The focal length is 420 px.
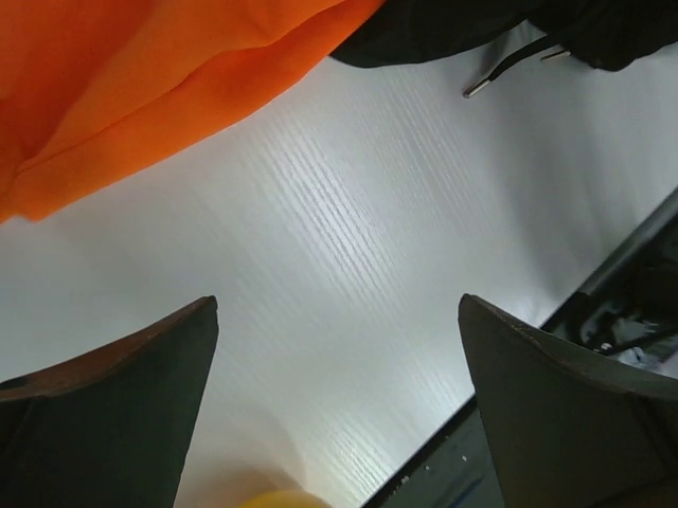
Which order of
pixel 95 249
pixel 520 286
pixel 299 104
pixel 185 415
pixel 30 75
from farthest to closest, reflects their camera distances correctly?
pixel 520 286, pixel 299 104, pixel 95 249, pixel 30 75, pixel 185 415

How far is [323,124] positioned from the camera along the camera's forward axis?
0.842 feet

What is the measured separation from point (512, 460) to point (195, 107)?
0.193 meters

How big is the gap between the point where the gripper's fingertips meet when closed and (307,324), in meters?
0.128

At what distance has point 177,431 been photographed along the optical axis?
114 millimetres

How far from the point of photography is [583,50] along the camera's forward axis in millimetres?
298

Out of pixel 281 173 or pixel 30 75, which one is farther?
pixel 281 173

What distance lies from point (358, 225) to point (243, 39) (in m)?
0.129

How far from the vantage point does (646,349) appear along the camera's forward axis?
43.0 centimetres

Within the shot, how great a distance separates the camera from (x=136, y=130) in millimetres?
188

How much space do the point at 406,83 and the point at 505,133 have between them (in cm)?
9.6

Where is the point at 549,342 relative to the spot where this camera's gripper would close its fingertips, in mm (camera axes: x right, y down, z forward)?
(52, 3, -50)

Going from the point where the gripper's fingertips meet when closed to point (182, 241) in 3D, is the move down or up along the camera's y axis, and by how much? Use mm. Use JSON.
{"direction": "up", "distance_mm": 27}

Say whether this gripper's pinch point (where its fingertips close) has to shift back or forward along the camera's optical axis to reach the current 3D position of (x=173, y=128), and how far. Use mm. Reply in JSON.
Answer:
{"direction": "forward", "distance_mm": 48}

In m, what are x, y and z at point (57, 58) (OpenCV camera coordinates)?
(-0.122, -0.085, 0.175)

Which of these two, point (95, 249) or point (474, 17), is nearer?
point (95, 249)

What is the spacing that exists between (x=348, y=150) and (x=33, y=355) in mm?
209

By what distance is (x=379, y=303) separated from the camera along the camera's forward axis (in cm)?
29.3

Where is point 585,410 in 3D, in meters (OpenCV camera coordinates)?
(0.044, 0.027, 0.074)

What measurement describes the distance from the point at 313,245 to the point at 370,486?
0.634 feet

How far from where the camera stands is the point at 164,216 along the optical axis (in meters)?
0.227

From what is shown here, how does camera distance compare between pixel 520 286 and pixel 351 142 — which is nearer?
pixel 351 142

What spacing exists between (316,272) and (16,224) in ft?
0.526

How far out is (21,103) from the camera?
17.4cm

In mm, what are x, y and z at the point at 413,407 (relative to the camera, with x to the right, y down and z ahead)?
(55, 117, 320)

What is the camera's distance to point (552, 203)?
350 millimetres

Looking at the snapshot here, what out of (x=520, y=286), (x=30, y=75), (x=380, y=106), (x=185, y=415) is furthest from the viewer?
(x=520, y=286)
